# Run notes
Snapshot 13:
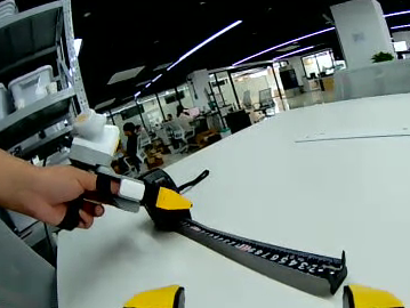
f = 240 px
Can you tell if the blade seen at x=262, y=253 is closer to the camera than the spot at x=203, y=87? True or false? True
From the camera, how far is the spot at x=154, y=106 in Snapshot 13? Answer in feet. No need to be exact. 19ft
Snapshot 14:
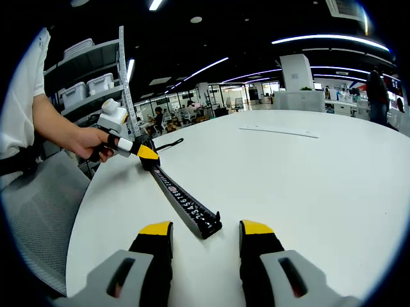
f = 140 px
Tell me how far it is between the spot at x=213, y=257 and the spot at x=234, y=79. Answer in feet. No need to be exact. 20ft
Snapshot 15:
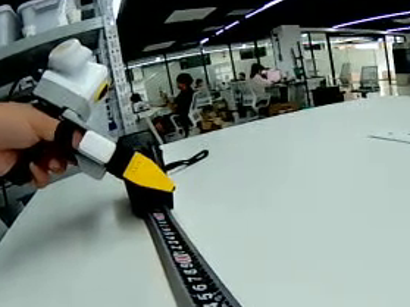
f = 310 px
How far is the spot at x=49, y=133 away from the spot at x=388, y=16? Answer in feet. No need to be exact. 21ft
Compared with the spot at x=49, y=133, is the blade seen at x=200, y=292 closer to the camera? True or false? True
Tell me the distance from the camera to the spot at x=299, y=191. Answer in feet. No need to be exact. 1ft
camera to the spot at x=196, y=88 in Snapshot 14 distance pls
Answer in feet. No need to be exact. 17ft
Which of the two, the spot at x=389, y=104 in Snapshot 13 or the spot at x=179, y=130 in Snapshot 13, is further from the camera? The spot at x=179, y=130 in Snapshot 13
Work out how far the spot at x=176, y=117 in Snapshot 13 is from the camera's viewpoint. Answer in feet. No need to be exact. 18ft
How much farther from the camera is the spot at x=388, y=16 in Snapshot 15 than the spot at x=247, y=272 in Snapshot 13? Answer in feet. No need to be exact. 15ft
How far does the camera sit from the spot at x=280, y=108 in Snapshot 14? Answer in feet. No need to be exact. 3ft
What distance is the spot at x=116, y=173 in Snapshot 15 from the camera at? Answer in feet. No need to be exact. 1ft
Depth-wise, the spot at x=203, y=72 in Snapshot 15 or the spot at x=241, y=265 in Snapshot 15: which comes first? The spot at x=241, y=265 in Snapshot 15
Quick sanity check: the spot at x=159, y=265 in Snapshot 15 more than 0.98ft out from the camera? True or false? False
